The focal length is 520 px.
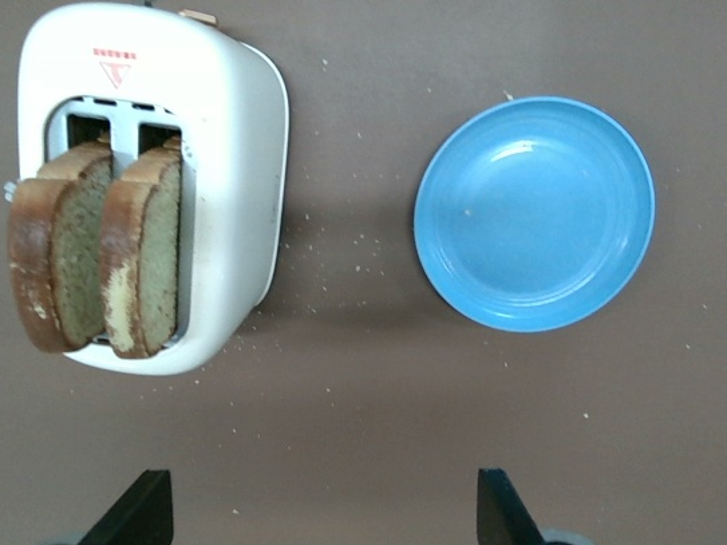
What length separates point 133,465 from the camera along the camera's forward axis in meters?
0.542

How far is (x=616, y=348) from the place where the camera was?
19.31 inches

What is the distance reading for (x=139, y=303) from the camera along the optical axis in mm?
254

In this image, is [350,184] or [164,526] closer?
[164,526]

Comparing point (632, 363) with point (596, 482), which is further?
point (596, 482)

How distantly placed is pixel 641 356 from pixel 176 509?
19.95 inches

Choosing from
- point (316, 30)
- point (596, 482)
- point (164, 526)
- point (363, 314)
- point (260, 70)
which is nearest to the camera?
point (164, 526)

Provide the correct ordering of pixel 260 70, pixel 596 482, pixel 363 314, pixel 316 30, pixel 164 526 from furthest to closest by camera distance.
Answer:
pixel 596 482 > pixel 363 314 > pixel 316 30 > pixel 260 70 > pixel 164 526

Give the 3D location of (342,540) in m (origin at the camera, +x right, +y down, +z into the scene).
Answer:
(-0.023, 0.294, 0.559)

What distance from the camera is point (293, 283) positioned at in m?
0.483

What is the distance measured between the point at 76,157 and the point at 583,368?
17.85 inches

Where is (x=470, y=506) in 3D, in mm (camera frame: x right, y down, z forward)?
(113, 248, 542)

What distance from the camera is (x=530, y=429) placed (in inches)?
20.30

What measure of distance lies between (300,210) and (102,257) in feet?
0.779

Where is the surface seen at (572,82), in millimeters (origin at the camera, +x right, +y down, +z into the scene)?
(172, -156, 429)

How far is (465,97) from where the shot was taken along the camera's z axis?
435mm

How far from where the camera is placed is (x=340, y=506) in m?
0.547

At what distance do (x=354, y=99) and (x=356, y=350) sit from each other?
228mm

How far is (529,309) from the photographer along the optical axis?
0.465 meters

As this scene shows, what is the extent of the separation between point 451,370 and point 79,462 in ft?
1.332

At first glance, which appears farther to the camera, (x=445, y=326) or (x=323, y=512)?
(x=323, y=512)

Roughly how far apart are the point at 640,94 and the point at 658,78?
0.69 inches

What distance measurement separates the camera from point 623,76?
0.427 metres
